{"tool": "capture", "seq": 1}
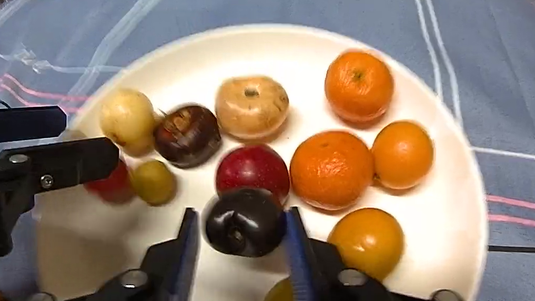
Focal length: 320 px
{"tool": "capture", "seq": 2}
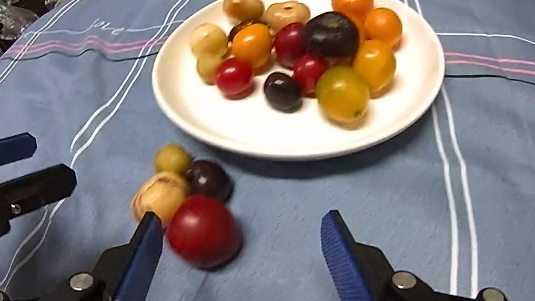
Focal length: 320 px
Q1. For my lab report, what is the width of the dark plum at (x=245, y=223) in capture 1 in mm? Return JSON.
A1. {"estimate_mm": 30}

